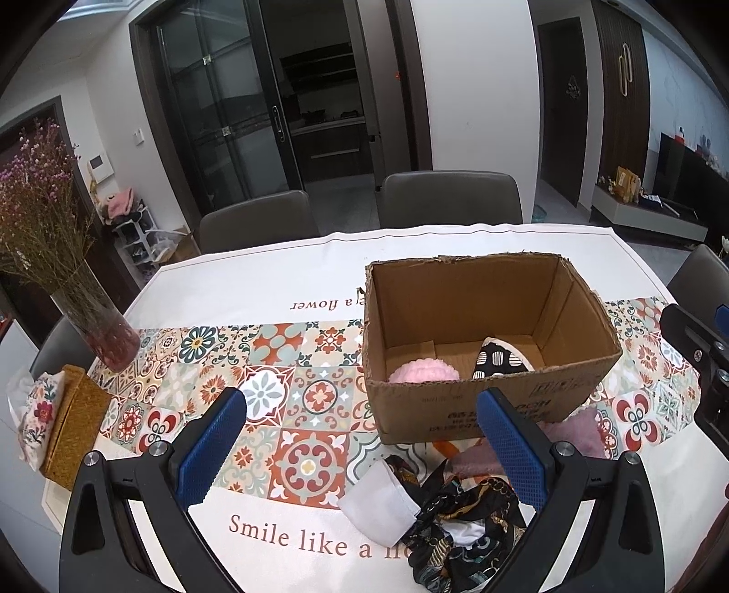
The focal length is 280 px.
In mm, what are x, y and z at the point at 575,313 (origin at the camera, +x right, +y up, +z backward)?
(240, -4, -248)

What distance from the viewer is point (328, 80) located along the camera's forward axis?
259.4cm

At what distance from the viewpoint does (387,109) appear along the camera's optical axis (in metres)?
1.232

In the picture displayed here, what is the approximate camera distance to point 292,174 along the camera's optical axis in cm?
144.2

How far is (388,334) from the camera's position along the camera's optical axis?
37.5 centimetres

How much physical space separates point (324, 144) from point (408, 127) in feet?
7.103

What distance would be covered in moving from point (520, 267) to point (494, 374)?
5.06 inches

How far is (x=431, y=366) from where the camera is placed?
0.292 metres

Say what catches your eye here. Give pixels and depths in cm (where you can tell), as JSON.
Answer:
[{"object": "black-and-white patterned pouch", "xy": [499, 358], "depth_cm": 29.7}, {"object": "woven tissue box", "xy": [68, 434]}, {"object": "white folded cloth", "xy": [377, 504], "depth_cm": 22.2}, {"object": "tablecloth", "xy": [283, 278], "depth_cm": 59.0}, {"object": "mauve cloth", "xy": [576, 431], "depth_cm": 24.6}, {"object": "open cardboard box", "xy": [433, 411], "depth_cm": 22.2}]

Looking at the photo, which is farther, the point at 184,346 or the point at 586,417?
the point at 184,346

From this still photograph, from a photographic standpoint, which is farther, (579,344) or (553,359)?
(553,359)

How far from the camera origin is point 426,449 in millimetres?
291

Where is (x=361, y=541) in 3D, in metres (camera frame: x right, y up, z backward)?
(0.000, -0.245, -0.223)

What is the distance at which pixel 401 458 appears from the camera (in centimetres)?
27.8

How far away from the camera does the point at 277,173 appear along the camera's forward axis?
1.485 m

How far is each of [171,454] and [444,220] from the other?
71.9 centimetres

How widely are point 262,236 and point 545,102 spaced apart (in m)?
3.699
